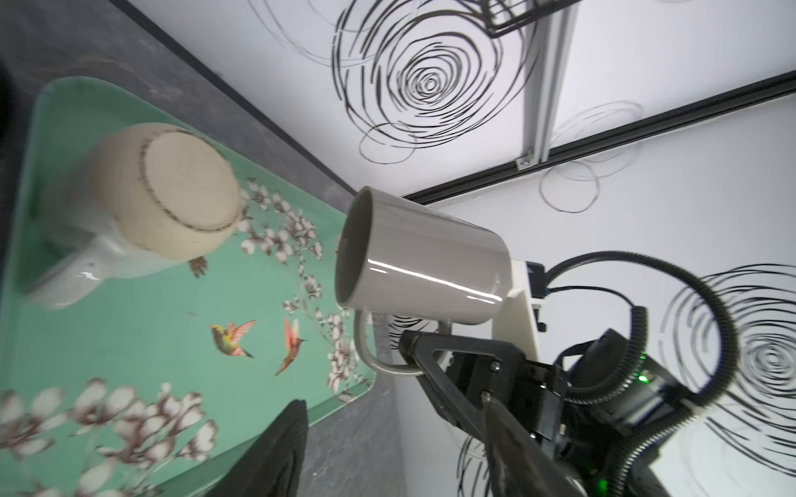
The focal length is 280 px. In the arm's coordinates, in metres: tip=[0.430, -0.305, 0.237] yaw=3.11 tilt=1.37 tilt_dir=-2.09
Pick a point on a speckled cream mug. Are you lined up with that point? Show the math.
Speckled cream mug: pixel (145, 206)
Where the gripper would land if lowered straight down: (52, 433)
Offset right in the picture ≈ -0.044 m (measured in the arm's xy plane; from this camera angle, the point appears right of the landing spot)
Offset up in the picture ≈ 0.103 m
Picture right, in the arm's axes = (cos(yaw), sin(yaw)) = (cos(3.11), sin(3.11)) = (-1.000, 0.032)
Picture up, in the arm's axes = (-sin(yaw), cos(yaw)) = (-0.032, -1.000)
Move = offset right × picture right + offset up × picture up = -0.044 × (-1.000, 0.032) + 0.103 × (-0.032, -1.000) = (0.041, -0.104) m
New position = tip + move = (0.430, -0.305) + (0.041, -0.104) = (0.471, -0.409) m
Distance to move = √(0.041² + (-0.104)²) = 0.112 m
Lined up (within 0.02 m)? 0.112 ≥ 0.02, so no
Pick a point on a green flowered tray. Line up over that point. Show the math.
Green flowered tray: pixel (131, 408)
Where the gripper would land if lowered straight down: (52, 433)
Offset right in the picture ≈ 0.036 m
Offset up in the picture ≈ 0.016 m
Picture right, in the arm's axes = (cos(yaw), sin(yaw)) = (cos(3.11), sin(3.11)) = (-1.000, 0.032)
Picture up, in the arm's axes = (-sin(yaw), cos(yaw)) = (-0.032, -1.000)
Move = offset right × picture right + offset up × picture up = 0.036 × (-1.000, 0.032) + 0.016 × (-0.032, -1.000) = (-0.037, -0.015) m
New position = tip + move = (0.430, -0.305) + (-0.037, -0.015) = (0.393, -0.320) m
Distance to move = √((-0.037)² + (-0.015)²) = 0.040 m
Lined up to begin with (within 0.02 m)? 0.040 ≥ 0.02, so no
